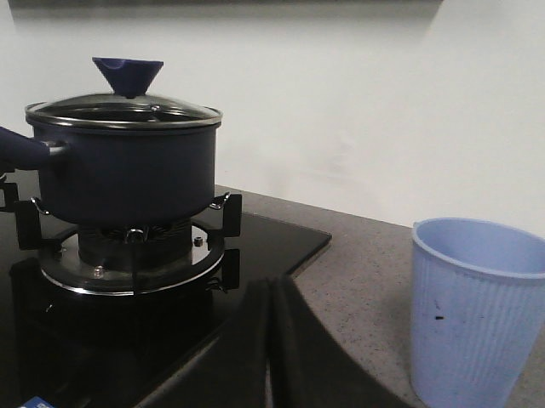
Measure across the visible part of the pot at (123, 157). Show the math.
Physical size ≈ 14.5 cm
Edges: (104, 226), (115, 58)
Size in the image = √((115 - 104)² + (226 - 58)²) = 168 px
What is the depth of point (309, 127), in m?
0.600
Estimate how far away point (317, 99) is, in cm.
58.6
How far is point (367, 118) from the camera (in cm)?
55.8
